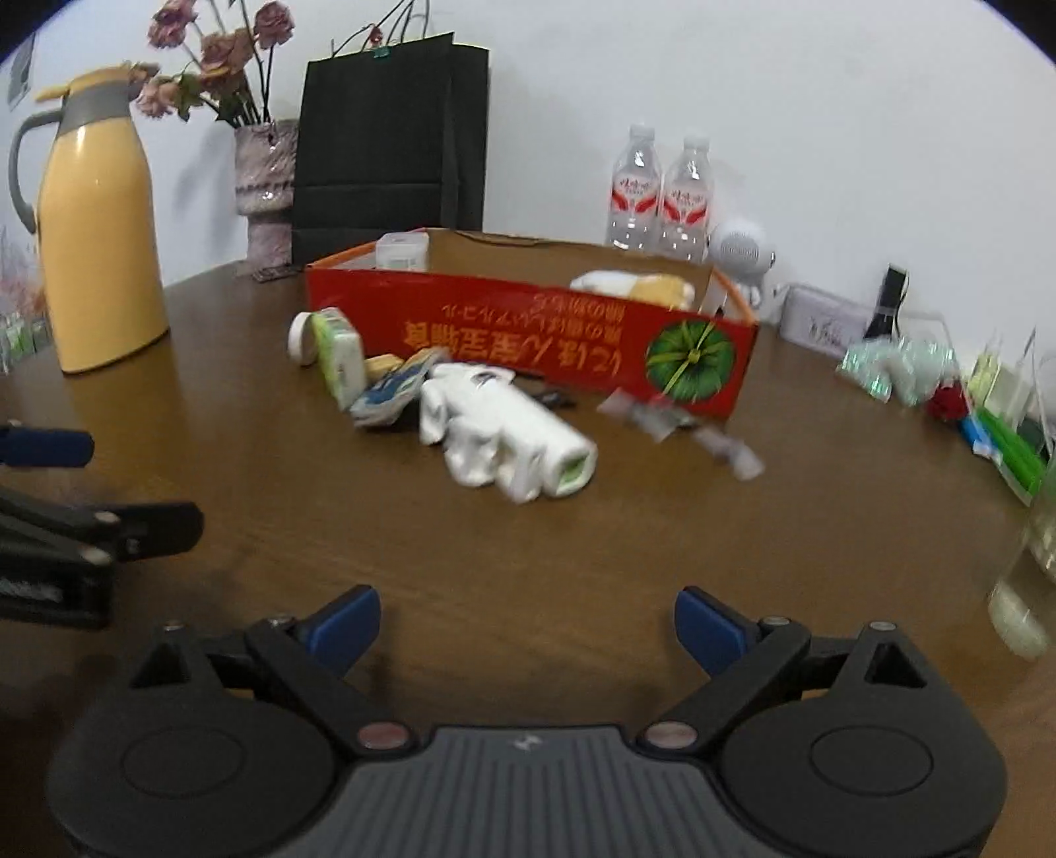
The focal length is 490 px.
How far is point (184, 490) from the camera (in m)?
0.209
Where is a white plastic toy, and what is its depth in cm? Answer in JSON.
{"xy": [496, 436], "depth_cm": 22.0}
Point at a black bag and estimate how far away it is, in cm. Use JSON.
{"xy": [394, 123], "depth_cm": 46.4}
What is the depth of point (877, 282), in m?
0.500
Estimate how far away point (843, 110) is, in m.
0.389
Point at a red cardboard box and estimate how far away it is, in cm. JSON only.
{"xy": [496, 299], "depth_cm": 30.3}
